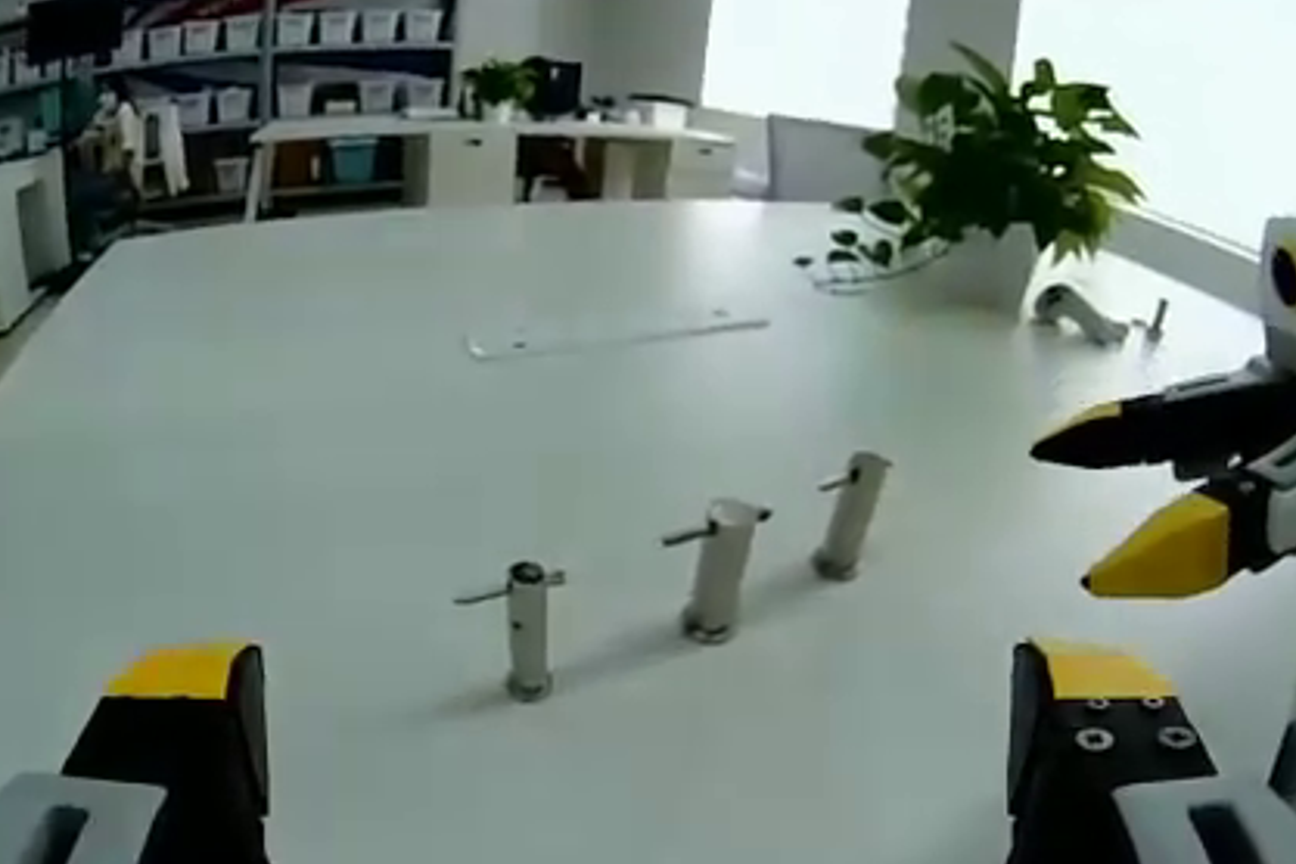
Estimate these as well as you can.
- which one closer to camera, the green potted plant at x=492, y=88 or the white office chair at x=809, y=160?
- The white office chair.
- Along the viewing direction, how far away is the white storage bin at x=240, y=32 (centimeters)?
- 381.1 cm.
